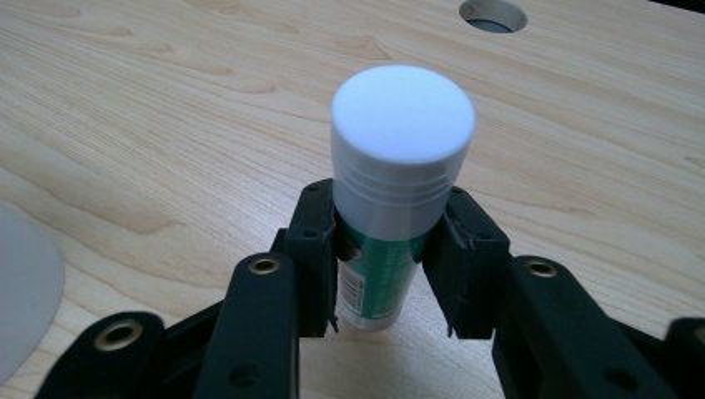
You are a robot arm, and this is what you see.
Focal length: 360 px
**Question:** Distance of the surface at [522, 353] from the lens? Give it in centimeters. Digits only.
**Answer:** 6.8

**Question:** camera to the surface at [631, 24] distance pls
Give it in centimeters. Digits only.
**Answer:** 26.5

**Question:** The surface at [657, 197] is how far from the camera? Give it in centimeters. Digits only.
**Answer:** 17.5

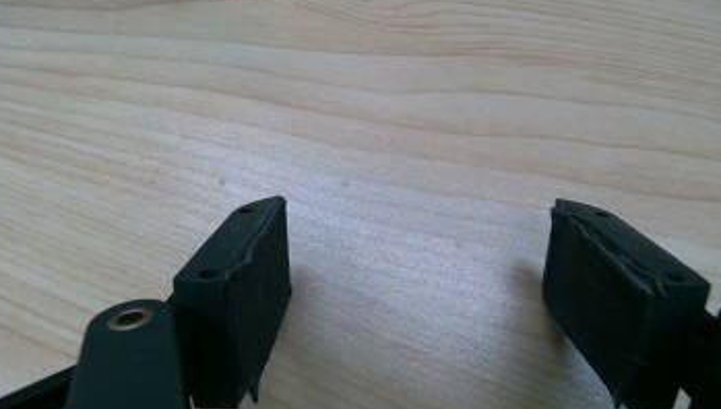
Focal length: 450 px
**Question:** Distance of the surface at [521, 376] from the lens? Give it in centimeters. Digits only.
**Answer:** 9.5

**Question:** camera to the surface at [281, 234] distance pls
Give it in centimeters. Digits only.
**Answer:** 8.8

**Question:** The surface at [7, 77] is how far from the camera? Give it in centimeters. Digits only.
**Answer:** 14.6

